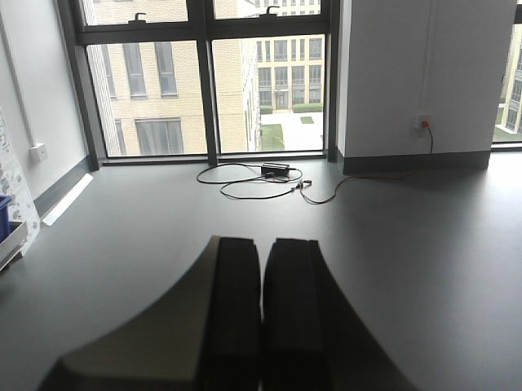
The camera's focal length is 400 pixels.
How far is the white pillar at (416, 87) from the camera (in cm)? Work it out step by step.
Real size ≈ 96.0 cm
Endpoints: (340, 87), (501, 87)
Apparent size = 501 − 340 = 161 px
Depth = focal length × real size ÷ apparent size = 400 × 96.0 ÷ 161 = 238.5 cm
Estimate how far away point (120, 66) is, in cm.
284.9
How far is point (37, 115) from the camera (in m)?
2.377
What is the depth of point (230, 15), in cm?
264.2
